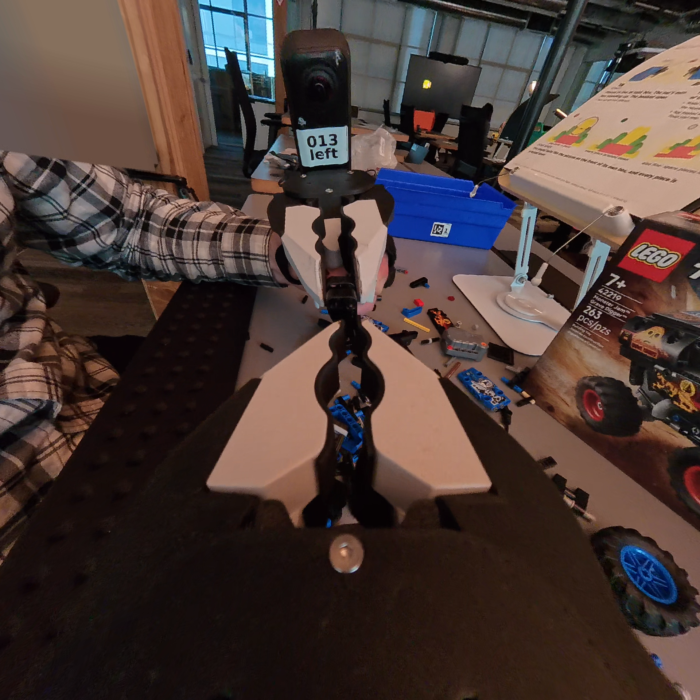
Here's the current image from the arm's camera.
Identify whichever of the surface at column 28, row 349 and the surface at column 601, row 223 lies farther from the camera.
surface at column 601, row 223
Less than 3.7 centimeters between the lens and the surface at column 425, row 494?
no
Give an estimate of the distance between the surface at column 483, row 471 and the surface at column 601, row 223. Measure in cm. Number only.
36.6
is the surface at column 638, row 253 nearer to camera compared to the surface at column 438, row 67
yes
